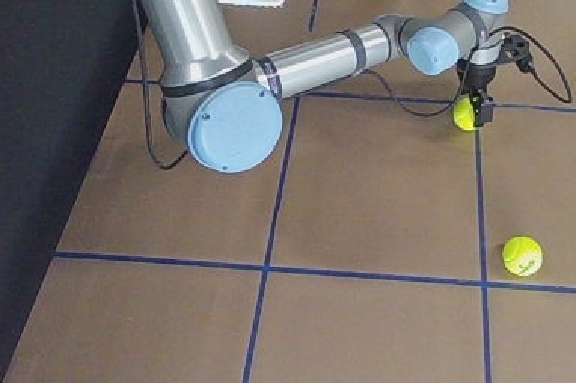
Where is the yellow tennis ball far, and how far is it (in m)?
(522, 257), 0.978 m
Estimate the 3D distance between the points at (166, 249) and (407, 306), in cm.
46.2
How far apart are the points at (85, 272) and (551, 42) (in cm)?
111.5
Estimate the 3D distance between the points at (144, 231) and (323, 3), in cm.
69.0
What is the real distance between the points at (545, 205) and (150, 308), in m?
0.76
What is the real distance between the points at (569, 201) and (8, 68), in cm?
107.4
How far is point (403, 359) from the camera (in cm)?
93.5
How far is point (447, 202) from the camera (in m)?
1.10
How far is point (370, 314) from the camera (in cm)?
97.7
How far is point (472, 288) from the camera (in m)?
1.00
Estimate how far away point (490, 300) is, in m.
0.99
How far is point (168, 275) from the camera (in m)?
1.02
